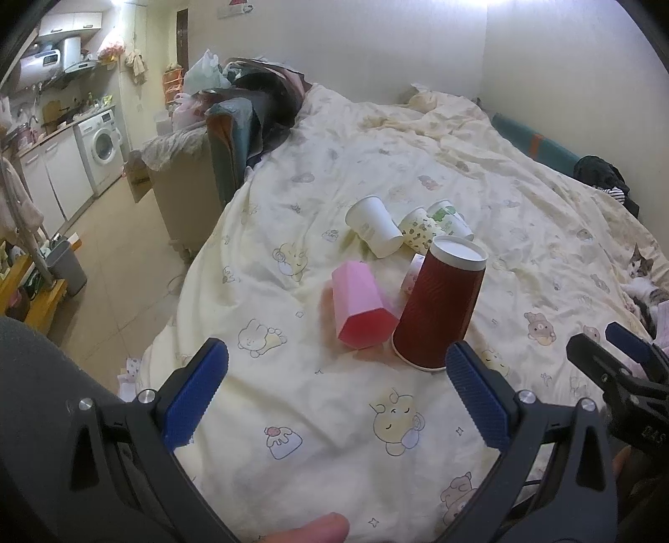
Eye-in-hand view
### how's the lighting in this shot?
Bright, fairly even indoor light.

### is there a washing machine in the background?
Yes, at the left.

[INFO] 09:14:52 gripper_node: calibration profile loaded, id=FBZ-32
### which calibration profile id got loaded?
The loaded calibration profile id is FBZ-32.

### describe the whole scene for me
A wide-angle view over a bed with a cream cartoon-print cover and several cups grouped in the middle. Gripper fingers with blue pads show at the bottom and right. A kitchen area with white cabinets and a washing machine is at the back left, and a cat is at the right edge.

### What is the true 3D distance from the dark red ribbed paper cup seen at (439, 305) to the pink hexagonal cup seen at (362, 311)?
7.5 cm

